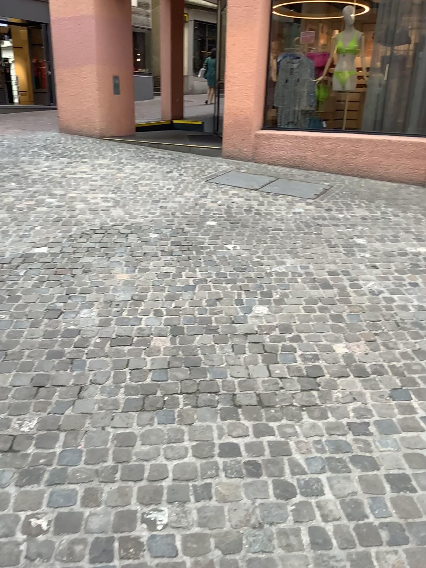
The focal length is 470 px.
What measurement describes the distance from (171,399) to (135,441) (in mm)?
299

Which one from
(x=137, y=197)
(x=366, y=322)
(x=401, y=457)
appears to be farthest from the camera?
(x=137, y=197)

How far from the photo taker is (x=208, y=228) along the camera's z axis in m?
4.19

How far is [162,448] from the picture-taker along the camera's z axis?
1934 millimetres

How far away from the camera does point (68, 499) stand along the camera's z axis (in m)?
1.71

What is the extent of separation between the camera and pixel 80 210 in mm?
4621

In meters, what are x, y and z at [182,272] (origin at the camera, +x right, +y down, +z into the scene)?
(-0.22, -0.03, 3.39)

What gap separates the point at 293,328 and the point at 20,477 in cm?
161

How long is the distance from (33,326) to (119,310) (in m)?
0.51

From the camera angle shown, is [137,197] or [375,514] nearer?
[375,514]

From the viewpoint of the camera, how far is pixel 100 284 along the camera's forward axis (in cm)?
324

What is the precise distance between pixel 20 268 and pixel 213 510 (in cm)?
245

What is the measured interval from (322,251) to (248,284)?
0.85m

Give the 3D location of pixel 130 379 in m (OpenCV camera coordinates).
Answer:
(-0.40, 0.51, 2.35)

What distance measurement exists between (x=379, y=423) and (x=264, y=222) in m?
2.59

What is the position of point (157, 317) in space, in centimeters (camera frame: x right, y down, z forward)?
(-33, 24, 287)

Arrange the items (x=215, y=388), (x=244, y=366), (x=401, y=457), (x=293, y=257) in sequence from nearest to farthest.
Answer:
(x=401, y=457) → (x=215, y=388) → (x=244, y=366) → (x=293, y=257)

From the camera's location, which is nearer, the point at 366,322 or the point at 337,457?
the point at 337,457

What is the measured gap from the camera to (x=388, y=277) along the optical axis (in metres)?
3.36

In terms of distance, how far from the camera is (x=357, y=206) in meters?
4.92

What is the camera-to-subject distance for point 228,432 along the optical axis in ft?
6.62

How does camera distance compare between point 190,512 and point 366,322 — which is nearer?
point 190,512

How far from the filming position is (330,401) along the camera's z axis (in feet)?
7.22
